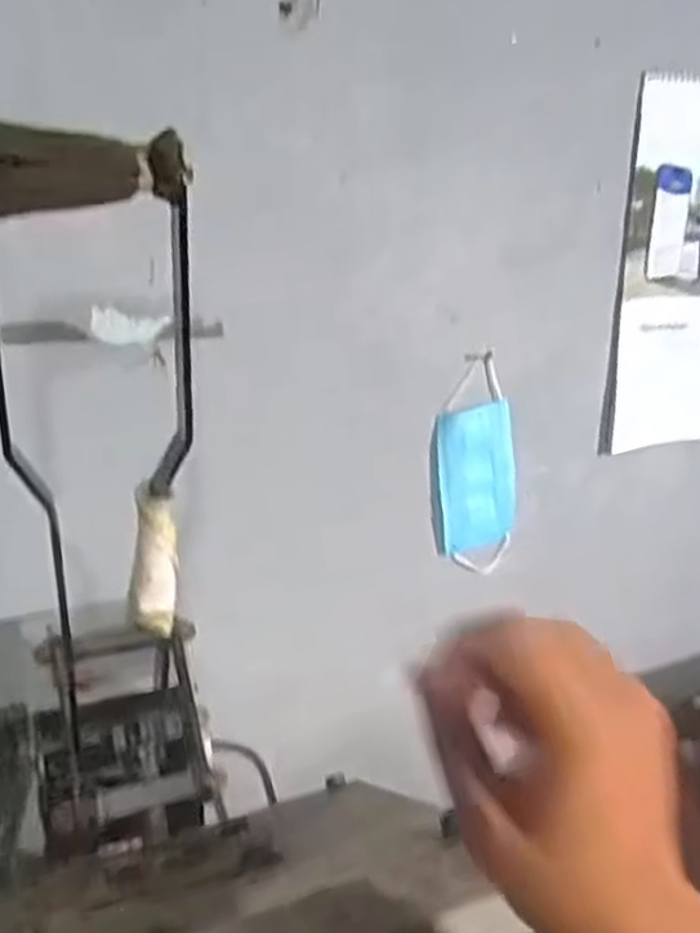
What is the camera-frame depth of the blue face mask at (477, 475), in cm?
96.9
